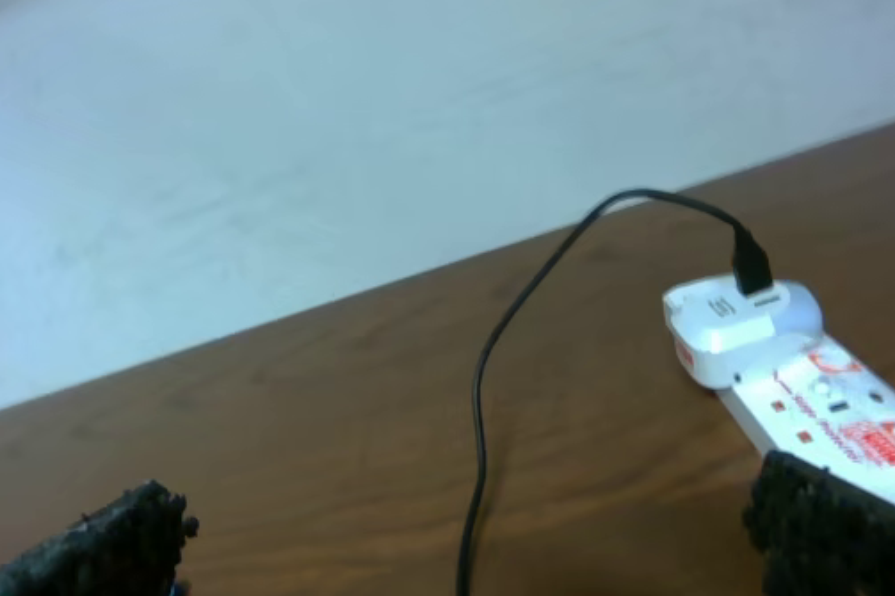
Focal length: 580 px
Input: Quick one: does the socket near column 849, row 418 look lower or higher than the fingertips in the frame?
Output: The socket near column 849, row 418 is higher in the frame.
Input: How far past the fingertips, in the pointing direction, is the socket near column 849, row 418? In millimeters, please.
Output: Estimated 146 millimeters.
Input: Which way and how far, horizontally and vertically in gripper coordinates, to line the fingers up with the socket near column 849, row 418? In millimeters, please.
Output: The gripper should go 184 millimeters to the right and 81 millimeters down.
